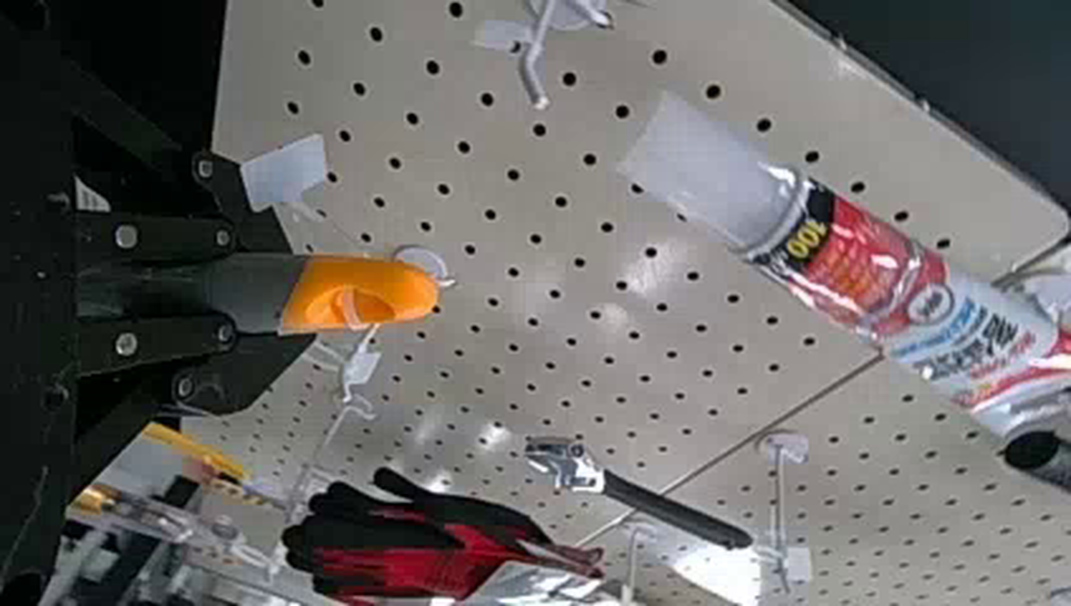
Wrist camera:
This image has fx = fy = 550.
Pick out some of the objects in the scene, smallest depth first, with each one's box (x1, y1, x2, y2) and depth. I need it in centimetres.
1. spray can: [619, 93, 1071, 439]; 17.2 cm
2. metal pegboard hook: [338, 323, 381, 422]; 27.3 cm
3. black-handled wrench: [525, 437, 753, 550]; 29.1 cm
4. metal pegboard hook: [392, 245, 457, 290]; 33.3 cm
5. red and black glove: [283, 470, 599, 603]; 36.1 cm
6. metal pegboard hook: [621, 520, 659, 606]; 51.1 cm

